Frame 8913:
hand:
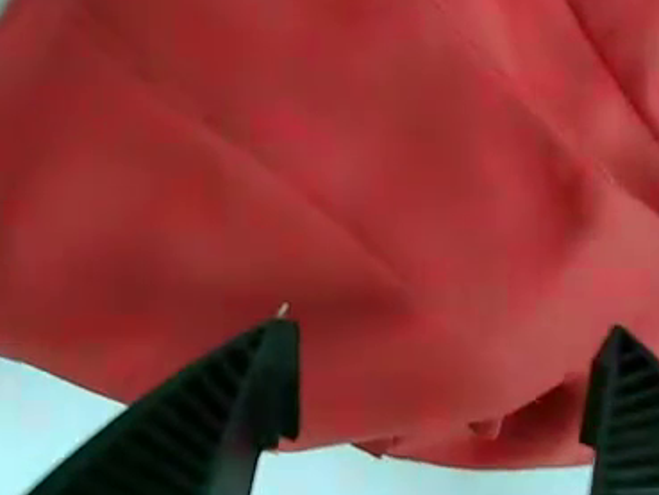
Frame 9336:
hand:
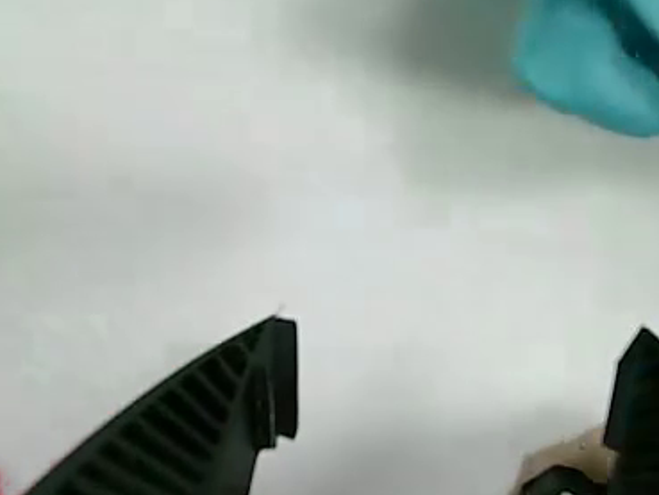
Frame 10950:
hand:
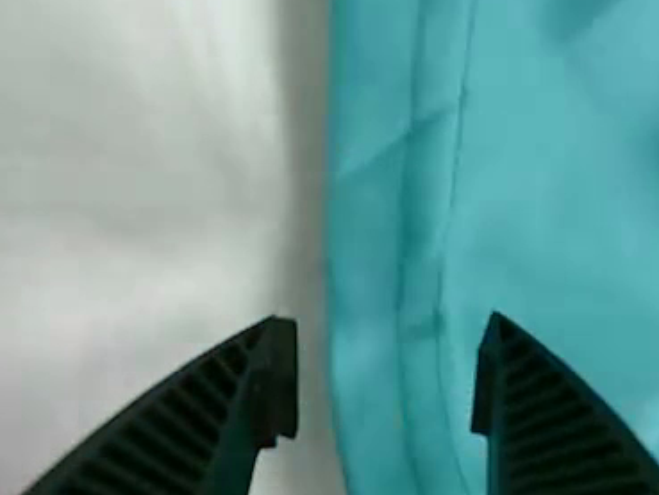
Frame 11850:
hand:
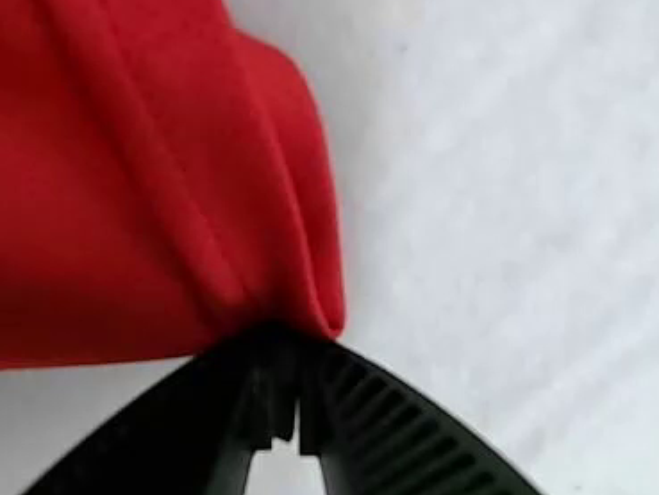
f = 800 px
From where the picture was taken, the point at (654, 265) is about 7.2 in away.
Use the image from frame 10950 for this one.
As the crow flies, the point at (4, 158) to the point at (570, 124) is 3.8 in.
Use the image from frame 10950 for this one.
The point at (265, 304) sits 5.9 in from the camera.
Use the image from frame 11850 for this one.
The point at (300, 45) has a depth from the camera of 5.7 in.
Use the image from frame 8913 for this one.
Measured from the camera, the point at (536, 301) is 6.0 in away.
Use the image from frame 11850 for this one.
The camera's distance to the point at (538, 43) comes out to 6.0 in.
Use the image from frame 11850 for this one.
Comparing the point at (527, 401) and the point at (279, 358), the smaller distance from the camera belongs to the point at (279, 358).
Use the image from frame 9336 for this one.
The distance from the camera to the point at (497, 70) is 7.2 in.
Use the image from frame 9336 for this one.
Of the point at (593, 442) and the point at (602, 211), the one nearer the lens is the point at (602, 211).
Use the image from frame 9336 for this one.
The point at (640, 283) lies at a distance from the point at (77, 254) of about 5.7 in.
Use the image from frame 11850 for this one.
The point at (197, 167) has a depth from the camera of 5.2 in.
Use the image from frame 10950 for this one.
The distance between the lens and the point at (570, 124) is 5.2 in.
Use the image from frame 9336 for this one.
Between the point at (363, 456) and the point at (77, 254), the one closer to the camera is the point at (77, 254).
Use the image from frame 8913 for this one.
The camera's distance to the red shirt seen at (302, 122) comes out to 6.6 in.
